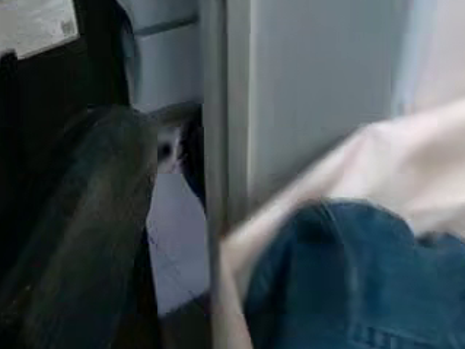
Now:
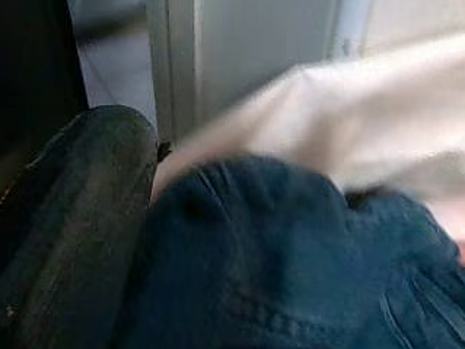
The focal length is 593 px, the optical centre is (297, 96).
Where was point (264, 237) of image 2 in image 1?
[360, 265]
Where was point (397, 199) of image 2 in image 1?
[453, 240]
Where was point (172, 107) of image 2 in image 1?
[226, 189]
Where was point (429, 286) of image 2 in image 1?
out of view
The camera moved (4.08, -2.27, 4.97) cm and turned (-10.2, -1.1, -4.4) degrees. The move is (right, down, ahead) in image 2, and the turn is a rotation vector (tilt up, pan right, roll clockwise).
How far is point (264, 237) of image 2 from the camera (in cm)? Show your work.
In image 1: (360, 265)
Lens distortion: small
With the camera's turn undone = (360, 265) rotated by (10.2, 1.1, 4.4) degrees = (360, 160)
Disparity in x = 360 − 264 = 96 px
Pixels from centre = 360 − 297 = 63 px
Depth = (focal length × move right − pixels from centre × move ahead) ÷ disparity = (593 × 4.08 − 63 × 4.97) ÷ 96 = (2419.44 − 313.11) ÷ 96 = 2106.33 ÷ 96 = 21.9 cm
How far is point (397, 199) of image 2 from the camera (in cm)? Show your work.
In image 1: (453, 240)
Lens distortion: small
With the camera's turn undone = (453, 240) rotated by (10.2, 1.1, 4.4) degrees = (453, 144)
Disparity in x = 453 − 397 = 56 px
Pixels from centre = 453 − 297 = 156 px
Depth = (focal length × move right − pixels from centre × move ahead) ÷ disparity = (593 × 4.08 − 156 × 4.97) ÷ 56 = (2419.44 − 775.32) ÷ 56 = 1644.12 ÷ 56 = 29.4 cm
